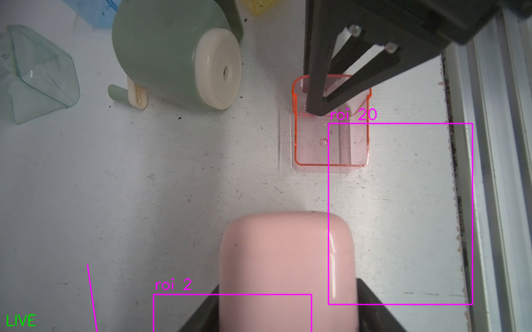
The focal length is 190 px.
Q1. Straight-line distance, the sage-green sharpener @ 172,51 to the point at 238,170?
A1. Around 8.6 cm.

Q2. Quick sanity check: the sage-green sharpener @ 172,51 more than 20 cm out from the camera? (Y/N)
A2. N

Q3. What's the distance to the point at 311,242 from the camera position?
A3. 6.8 cm.

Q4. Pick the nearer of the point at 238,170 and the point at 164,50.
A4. The nearer one is the point at 164,50.

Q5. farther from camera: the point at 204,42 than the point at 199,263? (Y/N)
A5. N

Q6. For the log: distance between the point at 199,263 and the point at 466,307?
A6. 20.1 cm or so.

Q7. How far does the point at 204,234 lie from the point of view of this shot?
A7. The camera is 14.8 cm from the point at 204,234.

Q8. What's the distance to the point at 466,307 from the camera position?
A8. It's about 13.5 cm away.

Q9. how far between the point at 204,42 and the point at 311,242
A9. Just about 12.9 cm.

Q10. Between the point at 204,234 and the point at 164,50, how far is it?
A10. I'd say 12.3 cm.

